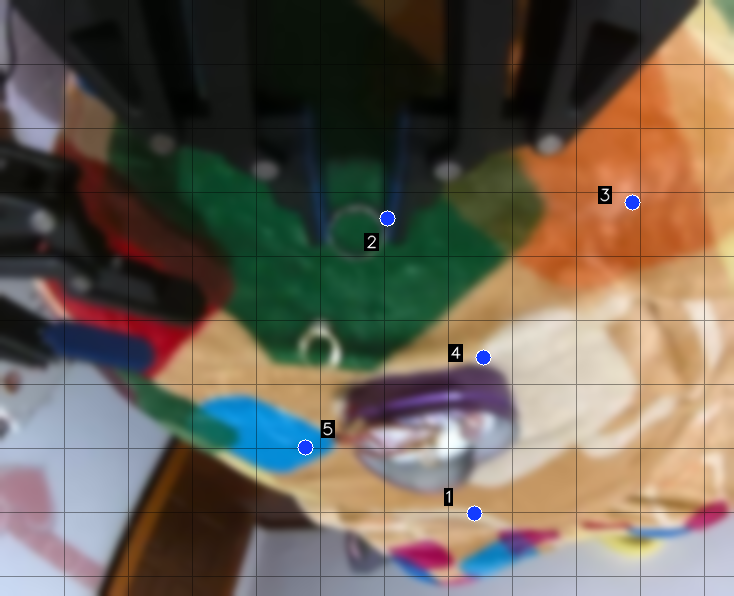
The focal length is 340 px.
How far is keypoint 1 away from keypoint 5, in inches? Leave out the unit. 6.8
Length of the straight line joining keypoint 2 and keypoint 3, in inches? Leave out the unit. 3.9
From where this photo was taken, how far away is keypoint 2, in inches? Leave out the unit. 4.2
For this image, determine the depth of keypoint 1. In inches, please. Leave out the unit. 10.2
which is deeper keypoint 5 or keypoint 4 keypoint 5
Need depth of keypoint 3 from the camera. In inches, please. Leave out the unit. 4.0
